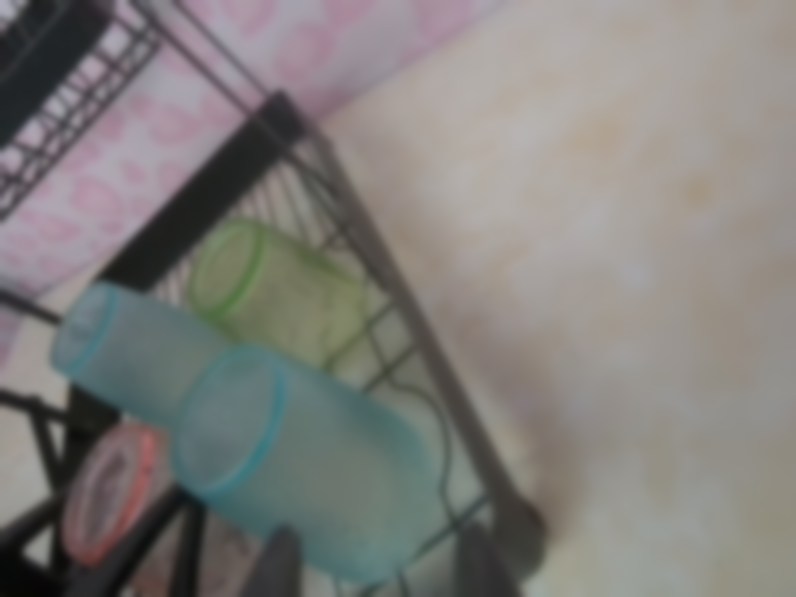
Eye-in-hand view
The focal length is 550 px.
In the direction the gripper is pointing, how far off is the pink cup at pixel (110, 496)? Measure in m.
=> 0.127
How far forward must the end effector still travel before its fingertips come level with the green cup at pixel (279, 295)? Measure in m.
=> 0.200
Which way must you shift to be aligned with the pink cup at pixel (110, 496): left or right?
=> left
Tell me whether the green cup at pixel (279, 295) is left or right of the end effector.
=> left
